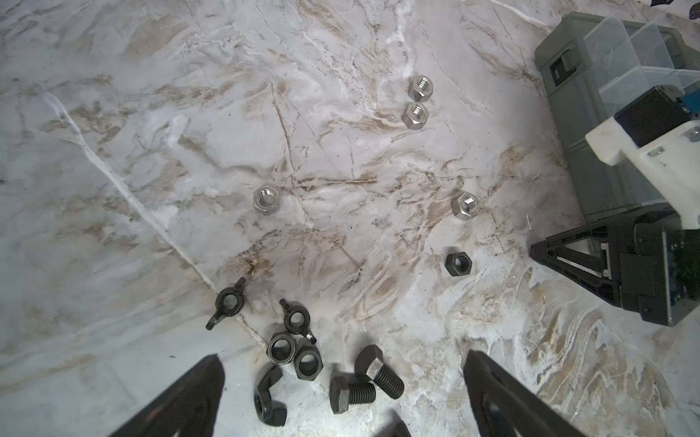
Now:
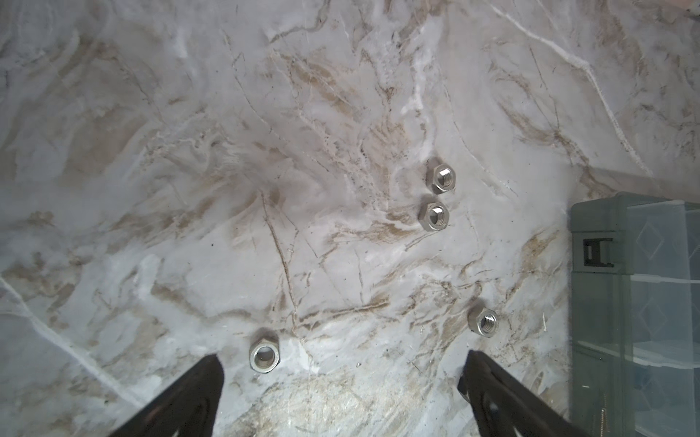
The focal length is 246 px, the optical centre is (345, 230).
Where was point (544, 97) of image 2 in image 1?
[510, 44]
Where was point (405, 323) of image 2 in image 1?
[393, 200]
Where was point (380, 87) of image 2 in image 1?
[369, 23]
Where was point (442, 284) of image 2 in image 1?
[426, 173]
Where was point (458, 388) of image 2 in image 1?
[446, 264]
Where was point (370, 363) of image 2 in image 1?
[360, 228]
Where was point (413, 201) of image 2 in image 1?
[398, 106]
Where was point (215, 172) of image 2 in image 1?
[236, 64]
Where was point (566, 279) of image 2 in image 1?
[546, 188]
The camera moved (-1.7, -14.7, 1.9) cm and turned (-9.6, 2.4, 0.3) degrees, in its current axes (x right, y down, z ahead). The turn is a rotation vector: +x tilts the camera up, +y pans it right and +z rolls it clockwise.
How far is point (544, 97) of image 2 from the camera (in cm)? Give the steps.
Same point in image 1: (510, 44)
Lens distortion: small, but non-square pixels can throw off triangulation
Depth: about 27.8 cm
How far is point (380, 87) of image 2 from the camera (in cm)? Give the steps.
Same point in image 1: (369, 23)
Lens distortion: small, but non-square pixels can throw off triangulation
Depth: about 22.8 cm
